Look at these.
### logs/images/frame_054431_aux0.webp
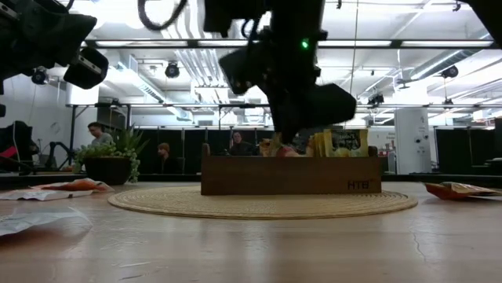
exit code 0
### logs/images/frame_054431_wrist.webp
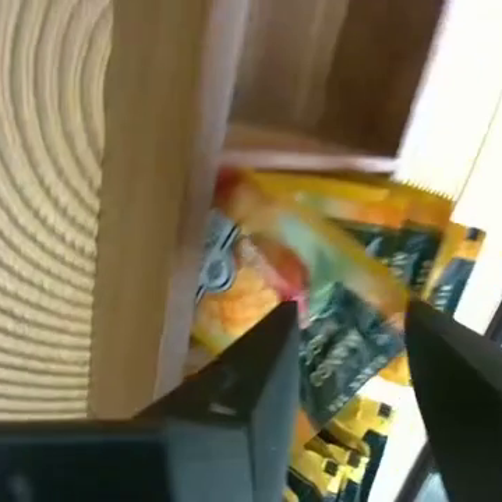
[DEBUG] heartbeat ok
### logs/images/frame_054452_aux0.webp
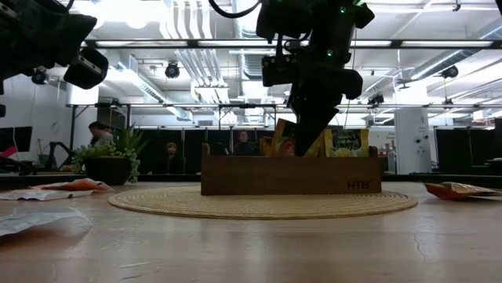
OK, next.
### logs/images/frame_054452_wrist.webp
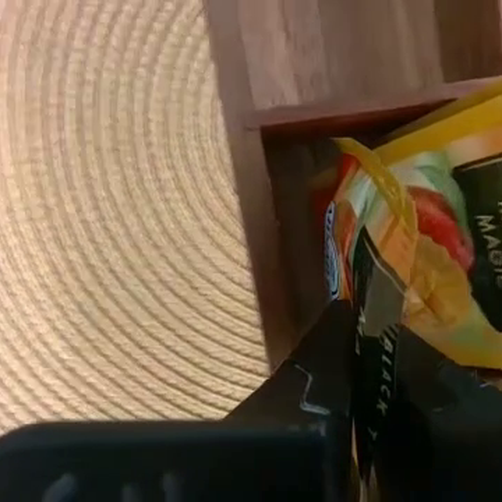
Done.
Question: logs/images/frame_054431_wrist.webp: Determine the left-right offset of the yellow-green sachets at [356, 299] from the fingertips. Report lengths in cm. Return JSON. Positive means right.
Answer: {"right_cm": -0.2}

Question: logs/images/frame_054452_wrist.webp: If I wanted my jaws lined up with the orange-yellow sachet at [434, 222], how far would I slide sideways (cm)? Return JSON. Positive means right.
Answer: {"right_cm": 1.8}

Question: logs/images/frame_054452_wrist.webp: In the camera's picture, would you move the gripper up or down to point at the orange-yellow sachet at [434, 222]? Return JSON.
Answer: {"value": "up"}

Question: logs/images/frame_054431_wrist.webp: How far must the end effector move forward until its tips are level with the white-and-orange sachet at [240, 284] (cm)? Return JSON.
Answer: {"value_cm": 1.0}

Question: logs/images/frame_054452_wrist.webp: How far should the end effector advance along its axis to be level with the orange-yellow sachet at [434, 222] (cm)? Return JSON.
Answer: {"value_cm": 1.3}

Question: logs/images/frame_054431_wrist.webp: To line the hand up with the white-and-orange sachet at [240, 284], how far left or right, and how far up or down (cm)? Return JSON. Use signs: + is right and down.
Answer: {"right_cm": -3.1, "down_cm": -0.6}

